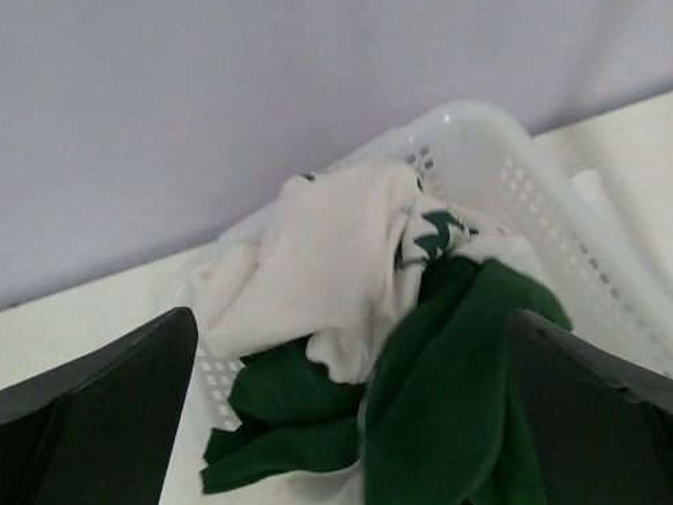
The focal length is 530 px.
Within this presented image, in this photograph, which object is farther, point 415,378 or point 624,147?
point 624,147

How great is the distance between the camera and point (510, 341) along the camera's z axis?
147 millimetres

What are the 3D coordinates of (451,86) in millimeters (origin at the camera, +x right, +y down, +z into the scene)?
(76, -110, 348)

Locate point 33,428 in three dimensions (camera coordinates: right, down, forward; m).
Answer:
(-0.043, 0.025, 0.076)

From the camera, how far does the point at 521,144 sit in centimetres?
31.7

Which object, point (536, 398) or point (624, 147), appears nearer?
point (536, 398)

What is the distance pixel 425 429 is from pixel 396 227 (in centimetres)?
10.0

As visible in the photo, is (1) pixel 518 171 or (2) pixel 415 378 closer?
(2) pixel 415 378

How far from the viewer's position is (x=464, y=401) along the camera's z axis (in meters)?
0.237

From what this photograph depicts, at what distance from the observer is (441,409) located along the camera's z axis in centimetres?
24.0

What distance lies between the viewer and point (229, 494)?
295mm

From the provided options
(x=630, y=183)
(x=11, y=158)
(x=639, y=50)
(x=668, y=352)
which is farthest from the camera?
(x=630, y=183)

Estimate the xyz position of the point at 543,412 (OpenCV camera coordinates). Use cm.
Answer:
(4.8, 3.7, 12.0)

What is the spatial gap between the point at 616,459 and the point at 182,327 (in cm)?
10.2

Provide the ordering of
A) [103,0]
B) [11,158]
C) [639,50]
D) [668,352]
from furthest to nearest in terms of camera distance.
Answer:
[639,50]
[11,158]
[668,352]
[103,0]

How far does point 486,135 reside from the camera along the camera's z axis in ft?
1.081

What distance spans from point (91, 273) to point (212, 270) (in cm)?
21.0

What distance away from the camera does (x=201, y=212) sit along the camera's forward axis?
0.426 metres

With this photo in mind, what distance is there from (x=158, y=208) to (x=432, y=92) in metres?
0.219

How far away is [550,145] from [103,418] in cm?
40.6

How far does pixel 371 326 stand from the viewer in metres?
0.260

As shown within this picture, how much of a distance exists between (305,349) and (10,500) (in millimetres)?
200

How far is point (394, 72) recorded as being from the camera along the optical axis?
0.325 m
